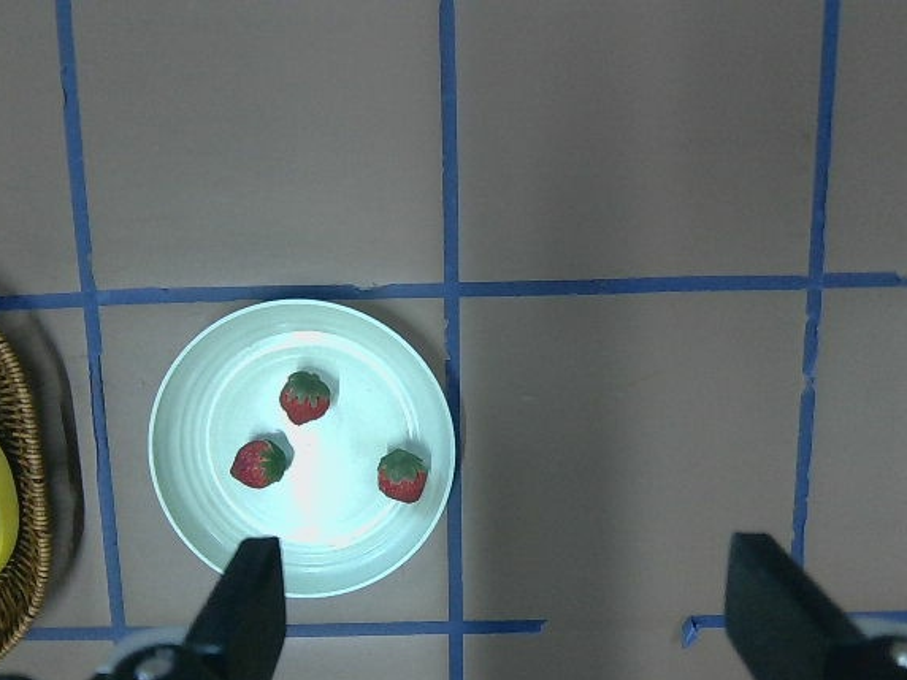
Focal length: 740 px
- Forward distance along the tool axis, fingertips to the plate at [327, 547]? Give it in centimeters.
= 32.3
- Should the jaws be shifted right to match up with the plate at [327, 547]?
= No.
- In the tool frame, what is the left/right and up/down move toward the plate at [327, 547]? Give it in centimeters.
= left 10.3, down 14.8
